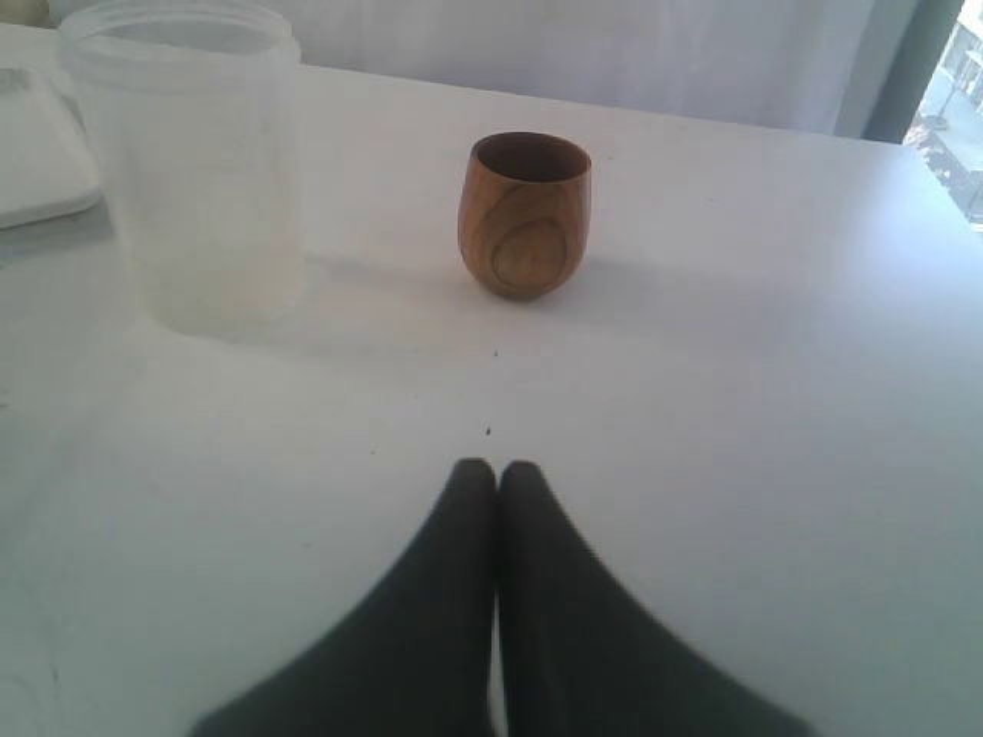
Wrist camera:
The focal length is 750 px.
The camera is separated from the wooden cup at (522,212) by 388 millimeters.
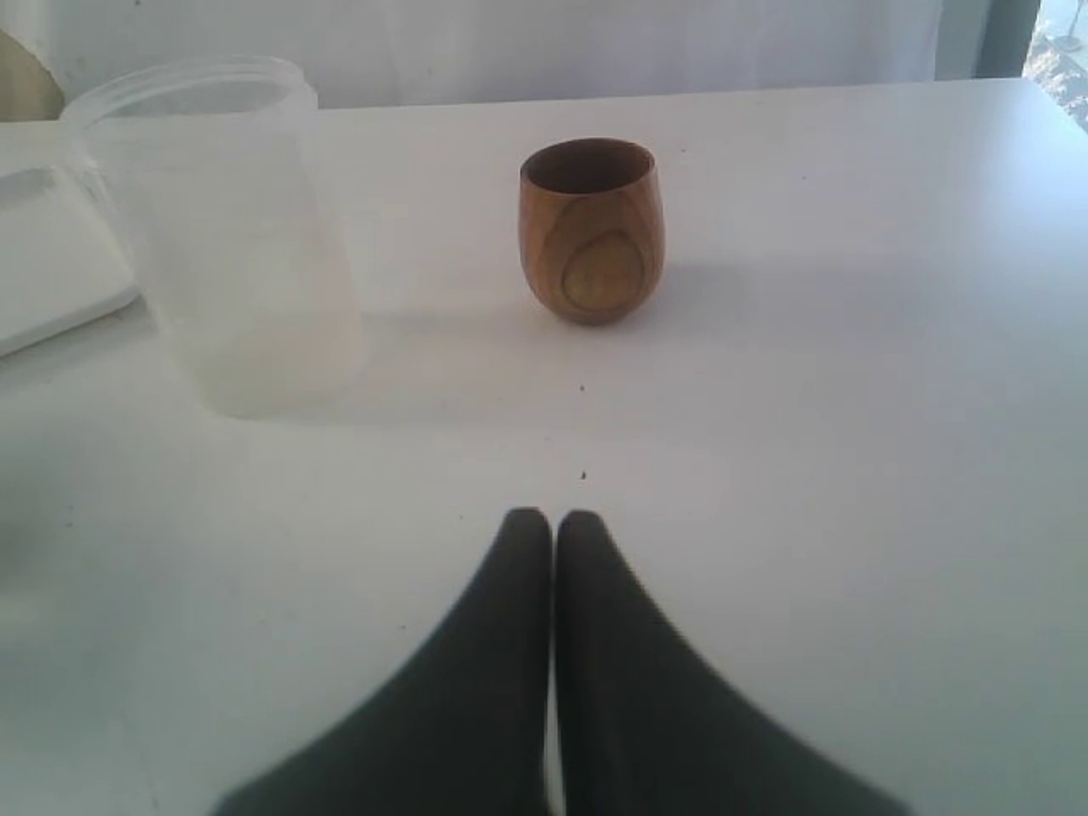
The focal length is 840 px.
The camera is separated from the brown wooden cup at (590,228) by 419 millimeters.
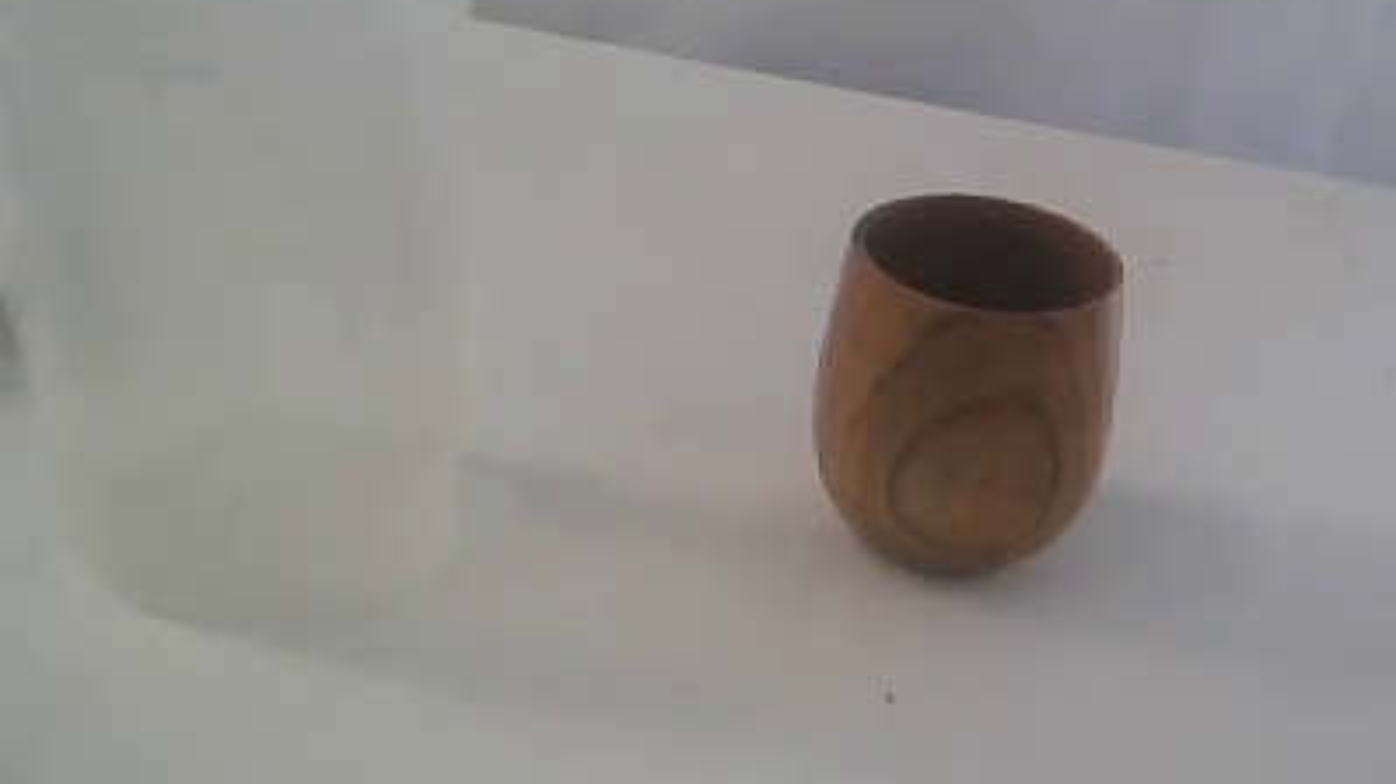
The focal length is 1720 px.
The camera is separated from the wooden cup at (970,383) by 388 millimeters.
